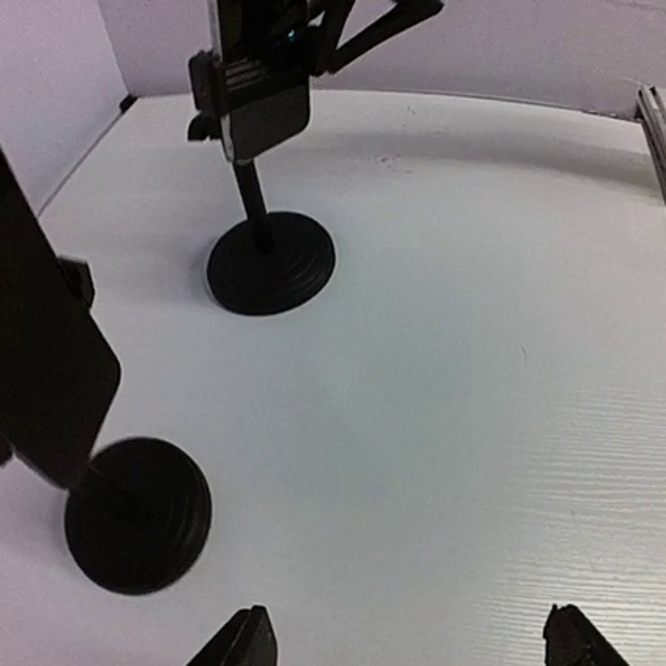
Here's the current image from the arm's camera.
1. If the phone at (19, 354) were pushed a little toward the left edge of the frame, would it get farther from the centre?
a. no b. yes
b.
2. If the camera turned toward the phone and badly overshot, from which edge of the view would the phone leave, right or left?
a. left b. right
b.
